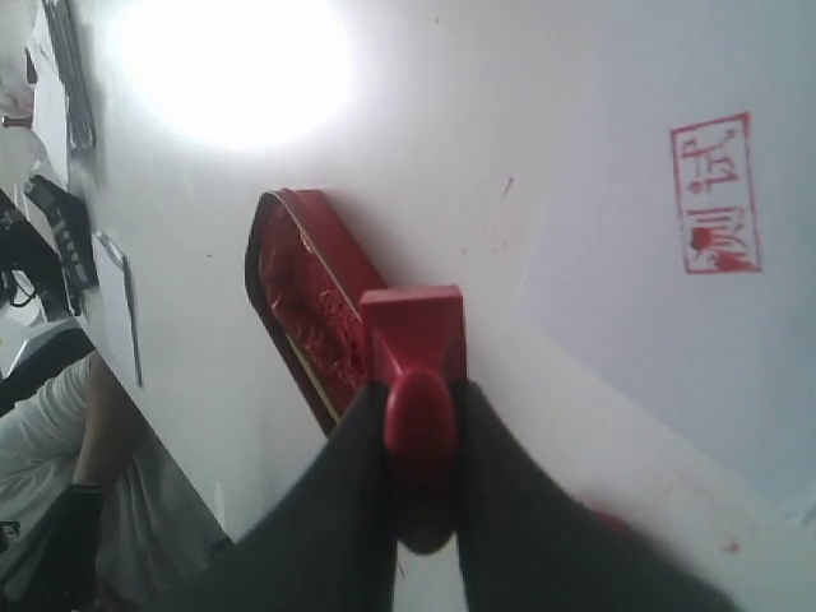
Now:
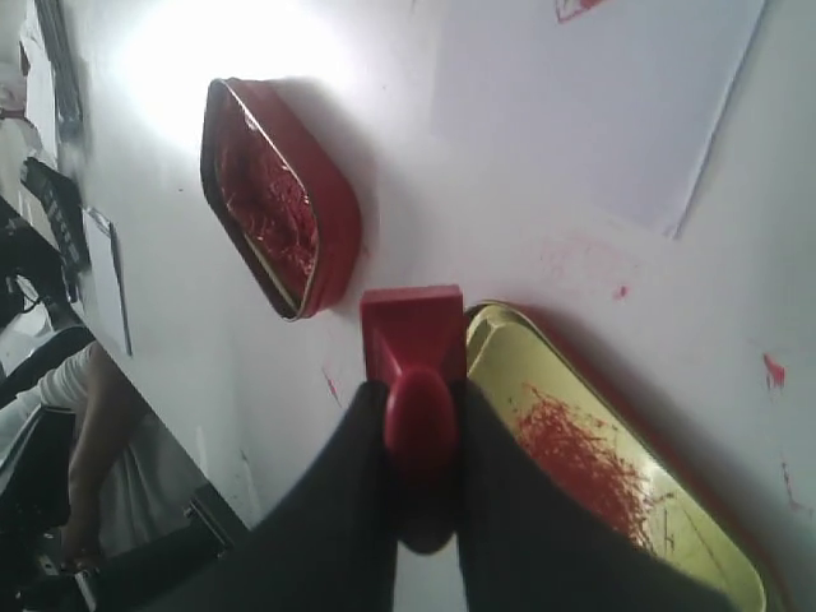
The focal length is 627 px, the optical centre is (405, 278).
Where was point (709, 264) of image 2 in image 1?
out of view
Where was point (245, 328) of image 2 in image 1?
[279, 409]
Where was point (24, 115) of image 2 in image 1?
[31, 127]
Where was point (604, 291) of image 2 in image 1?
[713, 539]
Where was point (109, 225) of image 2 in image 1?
[122, 257]
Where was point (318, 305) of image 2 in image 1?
hidden
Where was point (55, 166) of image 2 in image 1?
[64, 187]
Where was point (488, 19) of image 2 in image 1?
[595, 237]
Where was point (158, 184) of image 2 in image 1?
[184, 239]
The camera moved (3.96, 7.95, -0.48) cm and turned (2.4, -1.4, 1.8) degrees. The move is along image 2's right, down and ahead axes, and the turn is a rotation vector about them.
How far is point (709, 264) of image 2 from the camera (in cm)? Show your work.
Same point in image 1: out of view, so can't triangulate
Estimated depth ≈ 16.3 cm
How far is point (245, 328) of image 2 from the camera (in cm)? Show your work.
Same point in image 1: (279, 409)
Lens distortion: small
With the camera's turn undone = (279, 409) rotated by (-2.4, 1.4, -1.8) degrees = (298, 440)
Parallax in y = 440 - 328 = 112 px
Pixels from centre = 440 - 278 = 162 px
Depth = (focal length · move down - pixels from centre · move ahead) / parallax = (627 · 7.95 - 162 · (-0.48)) / 112 = (4984.65 - (-77.76)) / 112 = 5062.41 / 112 = 45.2 cm
